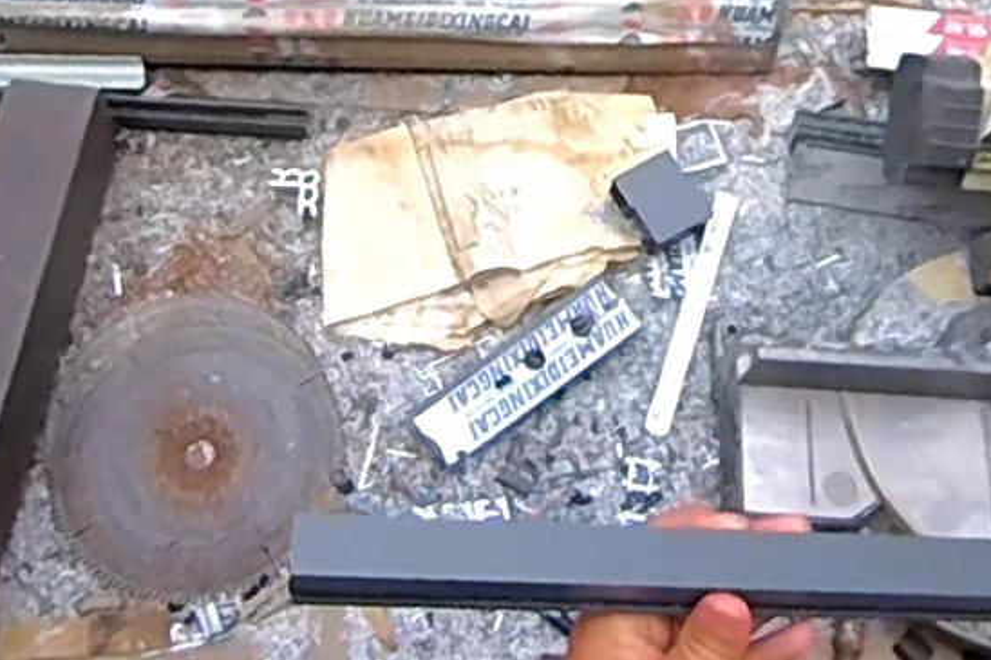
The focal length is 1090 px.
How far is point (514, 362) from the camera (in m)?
0.942
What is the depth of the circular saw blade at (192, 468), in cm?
94.2
